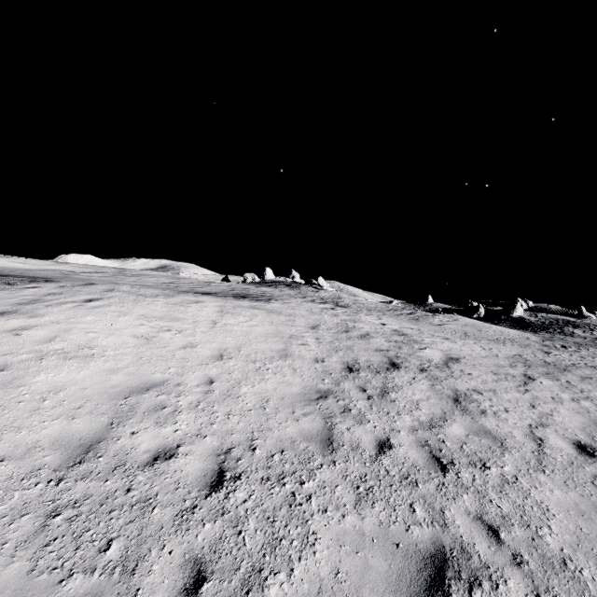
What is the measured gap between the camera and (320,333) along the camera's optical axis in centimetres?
1312

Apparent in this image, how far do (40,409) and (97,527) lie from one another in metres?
2.82

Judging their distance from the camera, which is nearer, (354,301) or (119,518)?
(119,518)

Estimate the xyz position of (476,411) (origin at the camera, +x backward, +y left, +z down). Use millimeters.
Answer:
(-8117, -4832, 3082)

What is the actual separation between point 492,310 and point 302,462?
240 feet

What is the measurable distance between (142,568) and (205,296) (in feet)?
39.0

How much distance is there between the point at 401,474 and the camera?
5.29m

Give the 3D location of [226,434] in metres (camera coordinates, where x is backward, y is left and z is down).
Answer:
(-5.61, 1.36, 2.55)

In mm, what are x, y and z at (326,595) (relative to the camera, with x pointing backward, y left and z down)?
(-3273, -312, 3258)

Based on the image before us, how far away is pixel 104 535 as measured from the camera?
11.6 feet

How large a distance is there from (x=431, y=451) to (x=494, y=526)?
166 centimetres

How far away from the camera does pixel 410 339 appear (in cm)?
1639

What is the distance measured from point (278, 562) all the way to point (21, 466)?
3817mm

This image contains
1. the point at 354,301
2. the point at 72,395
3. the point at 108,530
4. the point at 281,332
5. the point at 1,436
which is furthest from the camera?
the point at 354,301

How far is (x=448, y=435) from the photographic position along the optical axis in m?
6.76

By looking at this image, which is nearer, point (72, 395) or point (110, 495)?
point (110, 495)

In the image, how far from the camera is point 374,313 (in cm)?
2833

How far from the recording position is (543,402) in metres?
9.45

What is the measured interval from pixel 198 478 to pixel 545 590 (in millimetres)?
4696

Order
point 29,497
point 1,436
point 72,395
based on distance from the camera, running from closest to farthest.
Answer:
point 29,497, point 1,436, point 72,395

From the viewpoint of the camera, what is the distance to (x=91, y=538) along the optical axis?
137 inches

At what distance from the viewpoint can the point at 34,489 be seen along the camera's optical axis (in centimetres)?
397

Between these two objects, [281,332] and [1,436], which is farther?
[281,332]
